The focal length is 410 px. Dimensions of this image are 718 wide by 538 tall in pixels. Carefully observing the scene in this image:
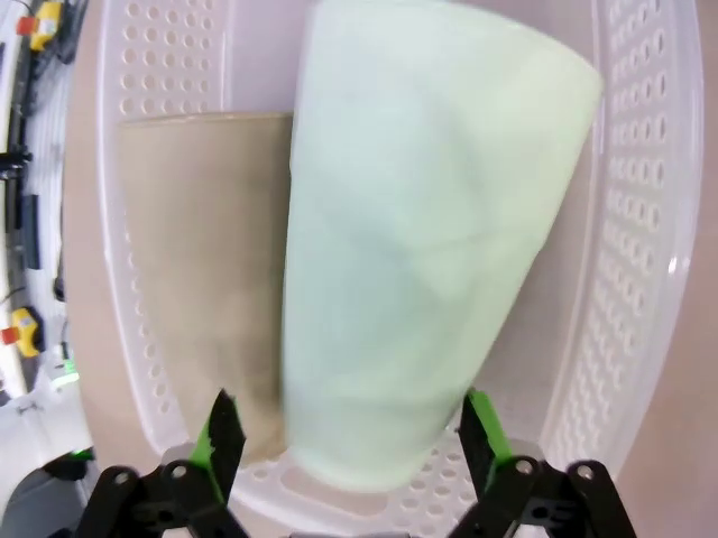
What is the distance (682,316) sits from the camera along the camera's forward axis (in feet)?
0.467

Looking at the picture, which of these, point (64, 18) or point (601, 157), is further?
point (64, 18)

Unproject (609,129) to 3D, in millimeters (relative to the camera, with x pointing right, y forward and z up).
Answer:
(104, 141, 66)

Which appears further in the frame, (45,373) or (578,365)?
(45,373)

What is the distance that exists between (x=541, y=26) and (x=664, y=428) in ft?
0.652

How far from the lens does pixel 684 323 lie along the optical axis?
14.2 centimetres

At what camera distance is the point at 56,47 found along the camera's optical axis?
0.458 meters

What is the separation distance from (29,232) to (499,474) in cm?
87.8

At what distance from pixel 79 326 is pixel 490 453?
389mm

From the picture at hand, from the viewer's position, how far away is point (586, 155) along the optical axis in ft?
0.487

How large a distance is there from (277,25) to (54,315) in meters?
0.743

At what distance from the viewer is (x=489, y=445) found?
11.2cm

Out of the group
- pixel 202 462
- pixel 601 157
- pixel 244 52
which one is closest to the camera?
pixel 202 462

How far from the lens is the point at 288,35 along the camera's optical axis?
0.190 metres

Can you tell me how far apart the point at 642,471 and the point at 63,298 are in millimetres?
709

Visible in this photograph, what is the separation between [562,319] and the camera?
16.7 cm

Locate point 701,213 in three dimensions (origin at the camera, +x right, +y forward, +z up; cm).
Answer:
(14.8, 13.1, 3.1)

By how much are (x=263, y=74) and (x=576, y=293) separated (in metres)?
0.196

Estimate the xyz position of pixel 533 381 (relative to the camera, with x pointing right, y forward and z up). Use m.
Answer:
(0.081, 0.177, -0.046)

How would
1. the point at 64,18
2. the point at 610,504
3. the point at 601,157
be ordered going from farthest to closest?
the point at 64,18 → the point at 601,157 → the point at 610,504

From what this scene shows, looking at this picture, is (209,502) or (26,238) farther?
(26,238)

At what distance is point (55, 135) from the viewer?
0.540m

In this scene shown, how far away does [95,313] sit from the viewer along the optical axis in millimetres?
313
